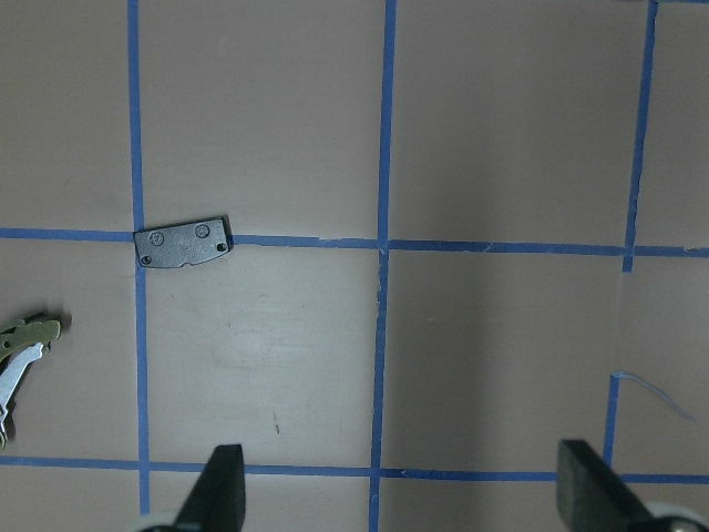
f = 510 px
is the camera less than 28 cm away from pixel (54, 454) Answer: no
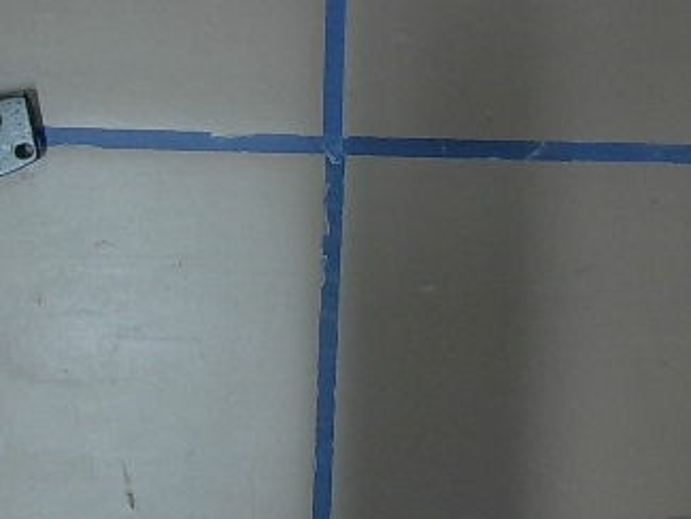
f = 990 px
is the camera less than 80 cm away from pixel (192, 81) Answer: yes
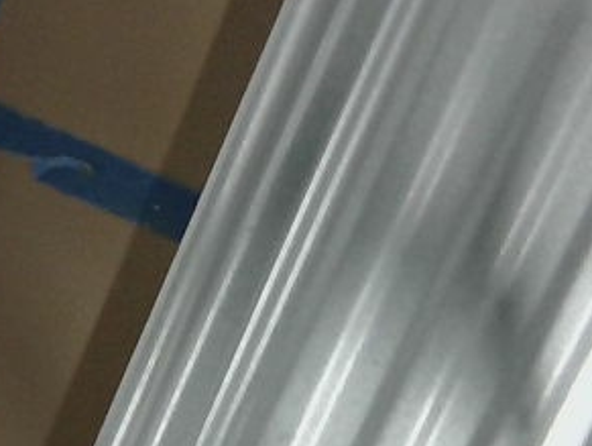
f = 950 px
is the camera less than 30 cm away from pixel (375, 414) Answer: yes
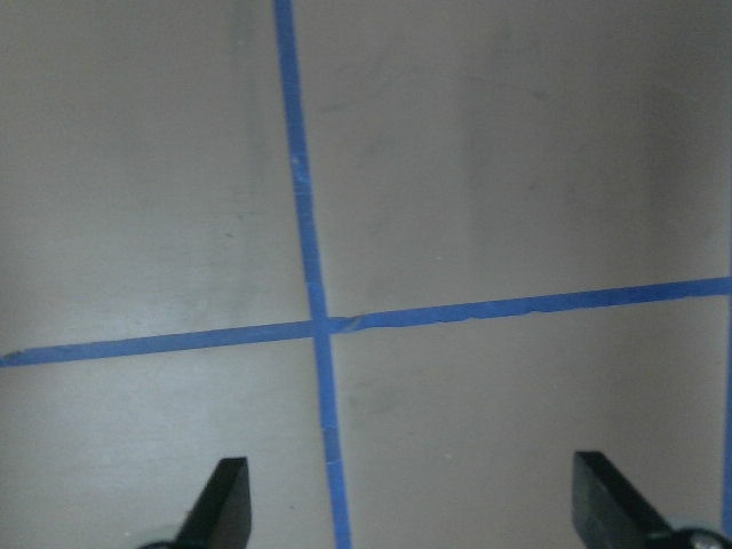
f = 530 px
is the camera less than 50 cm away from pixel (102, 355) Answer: yes
